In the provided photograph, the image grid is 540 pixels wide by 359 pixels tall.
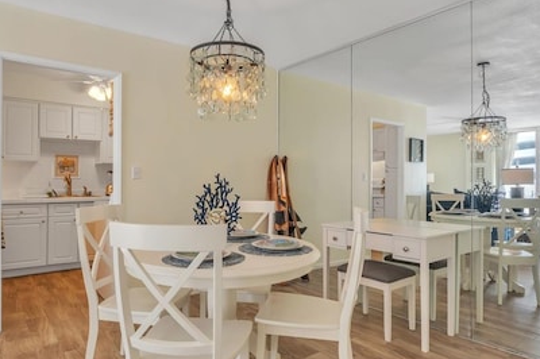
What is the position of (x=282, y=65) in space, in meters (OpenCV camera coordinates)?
(0.14, -1.32, 4.25)

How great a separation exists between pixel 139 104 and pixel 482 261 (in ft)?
10.1

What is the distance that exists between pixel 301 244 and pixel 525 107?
178cm

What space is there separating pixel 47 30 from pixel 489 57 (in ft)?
10.8

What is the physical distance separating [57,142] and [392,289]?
15.3 ft

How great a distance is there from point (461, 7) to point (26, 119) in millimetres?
4814

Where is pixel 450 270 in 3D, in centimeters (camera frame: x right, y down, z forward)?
(131, 67, 271)

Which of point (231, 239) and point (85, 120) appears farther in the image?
point (85, 120)

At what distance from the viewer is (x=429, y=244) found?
2.56 metres

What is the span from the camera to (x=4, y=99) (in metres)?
4.28

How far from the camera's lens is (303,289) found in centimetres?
373

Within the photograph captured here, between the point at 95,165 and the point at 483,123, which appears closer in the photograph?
the point at 483,123

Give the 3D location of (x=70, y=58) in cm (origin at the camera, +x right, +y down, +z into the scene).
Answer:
(-163, -99, 291)

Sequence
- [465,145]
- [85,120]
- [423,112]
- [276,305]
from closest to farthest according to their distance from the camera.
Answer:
1. [276,305]
2. [465,145]
3. [423,112]
4. [85,120]

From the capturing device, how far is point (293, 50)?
3755 mm

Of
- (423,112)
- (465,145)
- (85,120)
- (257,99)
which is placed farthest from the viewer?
(85,120)

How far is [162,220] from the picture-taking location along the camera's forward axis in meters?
3.41

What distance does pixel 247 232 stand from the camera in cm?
245

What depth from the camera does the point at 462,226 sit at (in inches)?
110

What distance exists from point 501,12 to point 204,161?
8.84 feet

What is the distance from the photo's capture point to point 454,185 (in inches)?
112

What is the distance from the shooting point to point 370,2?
2730mm

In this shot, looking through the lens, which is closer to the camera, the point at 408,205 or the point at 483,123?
the point at 483,123
